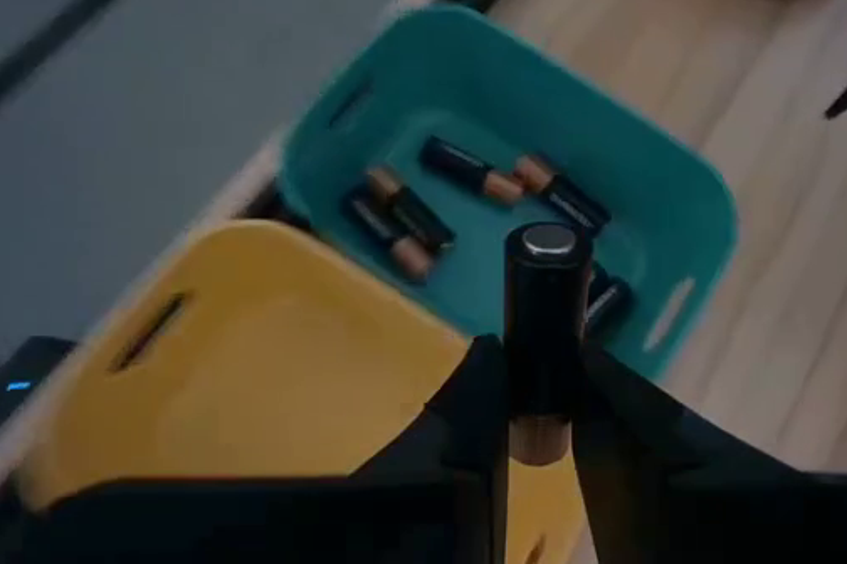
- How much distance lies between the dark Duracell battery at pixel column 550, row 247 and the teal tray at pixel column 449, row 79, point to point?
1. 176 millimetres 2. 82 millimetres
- 1
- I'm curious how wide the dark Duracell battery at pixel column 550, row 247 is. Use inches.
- 0.5 inches.
